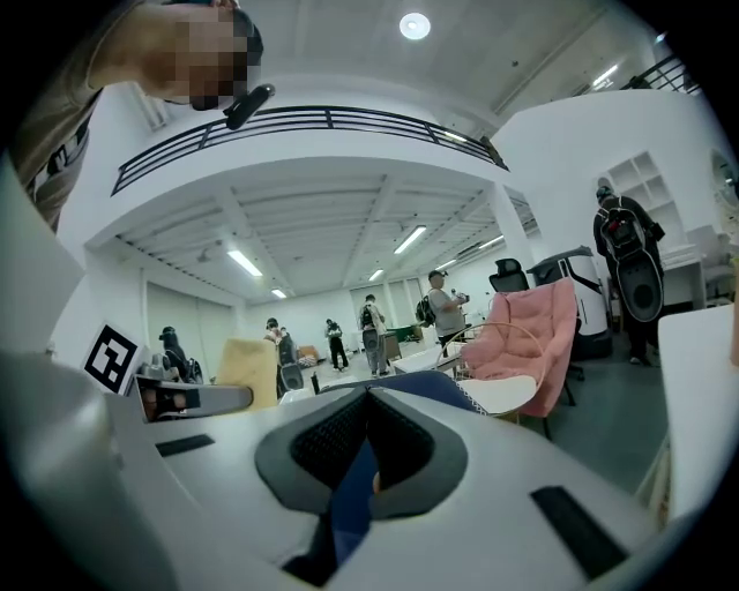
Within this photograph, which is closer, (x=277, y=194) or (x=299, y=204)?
(x=277, y=194)

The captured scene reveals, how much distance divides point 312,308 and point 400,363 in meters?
4.28

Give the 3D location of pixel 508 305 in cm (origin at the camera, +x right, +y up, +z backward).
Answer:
(107.2, -5.6, -113.1)

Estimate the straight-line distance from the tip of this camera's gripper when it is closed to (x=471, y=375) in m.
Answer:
1.11

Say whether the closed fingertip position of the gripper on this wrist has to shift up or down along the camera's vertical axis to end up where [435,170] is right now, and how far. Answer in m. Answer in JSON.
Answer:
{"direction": "up", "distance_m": 1.516}

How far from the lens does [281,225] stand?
7.853 feet

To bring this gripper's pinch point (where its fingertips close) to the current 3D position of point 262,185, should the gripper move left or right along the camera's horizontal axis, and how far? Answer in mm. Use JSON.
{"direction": "left", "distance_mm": 1178}

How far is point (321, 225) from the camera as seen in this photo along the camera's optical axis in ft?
8.62

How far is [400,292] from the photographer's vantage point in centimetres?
577.4

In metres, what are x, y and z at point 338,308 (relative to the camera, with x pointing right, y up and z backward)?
(-0.967, -0.343, -5.470)

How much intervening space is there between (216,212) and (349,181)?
173.8 centimetres

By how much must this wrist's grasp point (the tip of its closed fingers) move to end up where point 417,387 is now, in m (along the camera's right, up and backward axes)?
(0.094, -0.108, -0.183)

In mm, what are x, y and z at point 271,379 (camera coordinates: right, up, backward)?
(-118, -99, -184)

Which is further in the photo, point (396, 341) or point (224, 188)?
point (396, 341)

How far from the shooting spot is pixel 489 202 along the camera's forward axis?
6.939ft

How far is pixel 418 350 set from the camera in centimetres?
485.7

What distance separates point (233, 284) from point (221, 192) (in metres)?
3.47

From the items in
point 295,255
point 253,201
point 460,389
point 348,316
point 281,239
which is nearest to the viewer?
point 460,389

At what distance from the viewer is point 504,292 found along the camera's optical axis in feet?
4.06

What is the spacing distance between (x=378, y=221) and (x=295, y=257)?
2017mm

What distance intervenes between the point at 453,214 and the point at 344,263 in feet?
9.65

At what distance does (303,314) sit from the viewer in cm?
517.3

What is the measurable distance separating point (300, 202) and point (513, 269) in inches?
103.11

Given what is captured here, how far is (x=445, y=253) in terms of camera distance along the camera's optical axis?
516.4 centimetres

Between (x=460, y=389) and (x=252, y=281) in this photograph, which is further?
(x=252, y=281)

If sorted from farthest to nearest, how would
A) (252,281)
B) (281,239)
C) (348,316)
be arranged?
1. (348,316)
2. (252,281)
3. (281,239)

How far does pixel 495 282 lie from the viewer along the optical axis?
1412mm
